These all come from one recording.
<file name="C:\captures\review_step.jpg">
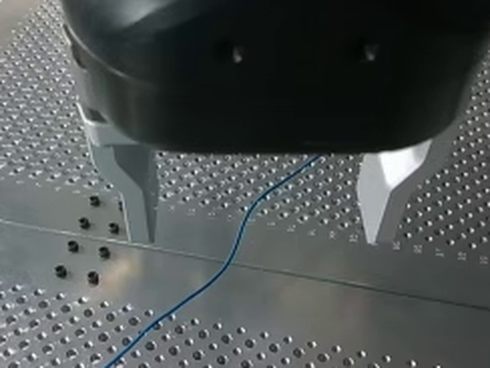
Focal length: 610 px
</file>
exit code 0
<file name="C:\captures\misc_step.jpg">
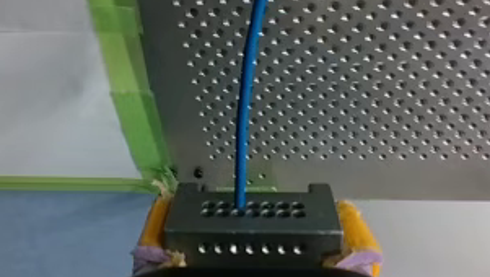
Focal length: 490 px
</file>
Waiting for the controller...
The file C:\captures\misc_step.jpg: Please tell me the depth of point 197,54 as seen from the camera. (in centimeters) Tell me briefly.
Roughly 45.0 cm from the viewpoint.
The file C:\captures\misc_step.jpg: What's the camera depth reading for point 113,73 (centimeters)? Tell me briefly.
Depth: 47.3 cm.
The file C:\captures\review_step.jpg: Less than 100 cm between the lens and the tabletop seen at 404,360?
yes
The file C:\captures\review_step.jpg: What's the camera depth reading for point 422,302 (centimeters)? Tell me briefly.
54.2 cm or so.
